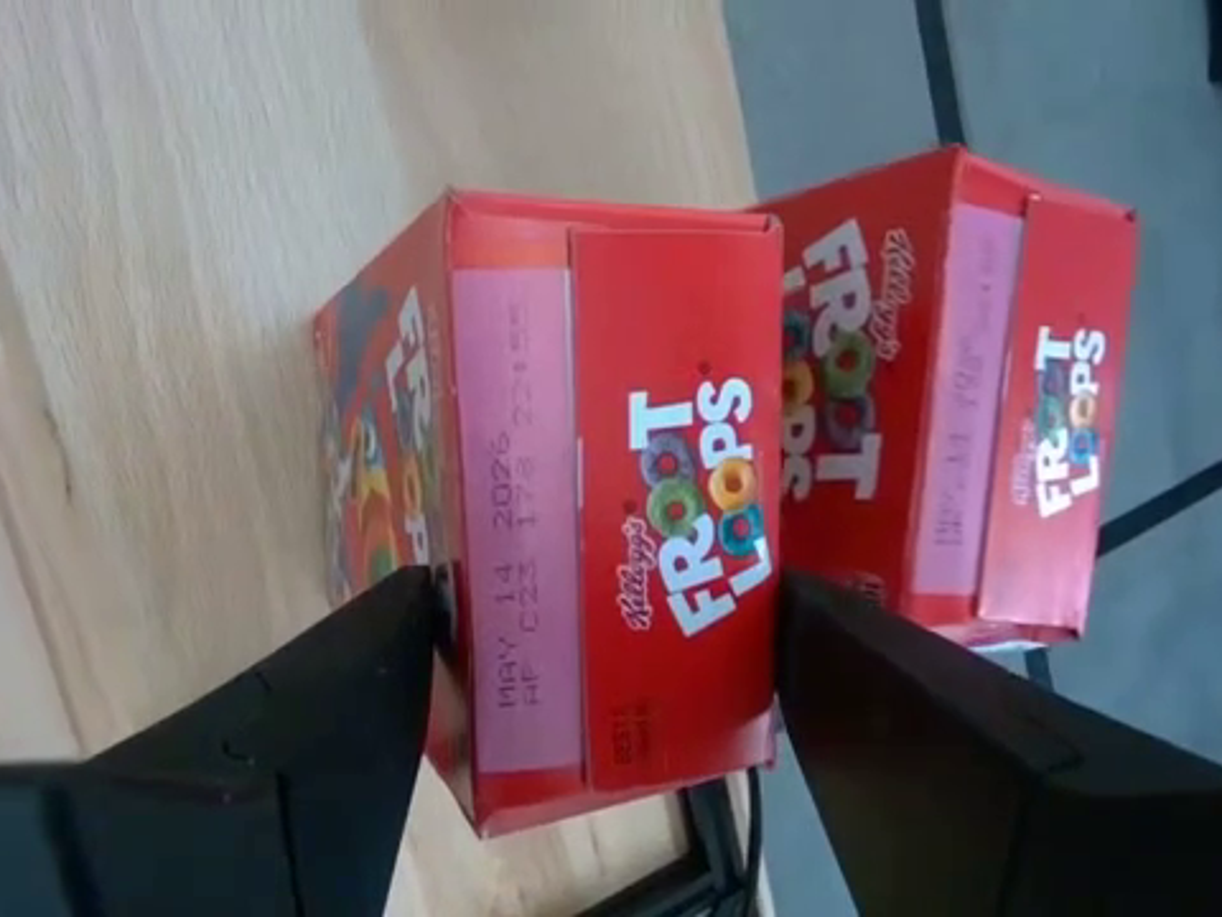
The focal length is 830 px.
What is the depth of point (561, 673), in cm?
9.3
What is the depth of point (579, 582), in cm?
9.2
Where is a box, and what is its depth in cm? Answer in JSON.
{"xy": [551, 334], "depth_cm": 8.9}
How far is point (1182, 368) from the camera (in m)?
2.103
